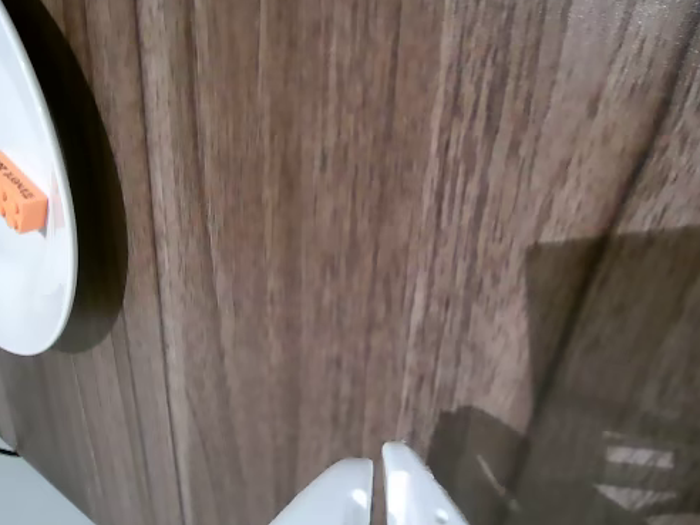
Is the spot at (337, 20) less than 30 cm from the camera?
Yes.
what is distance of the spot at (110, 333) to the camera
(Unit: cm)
22.7 cm.
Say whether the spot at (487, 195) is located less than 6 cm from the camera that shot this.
No.
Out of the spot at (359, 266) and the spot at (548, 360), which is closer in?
The spot at (548, 360).
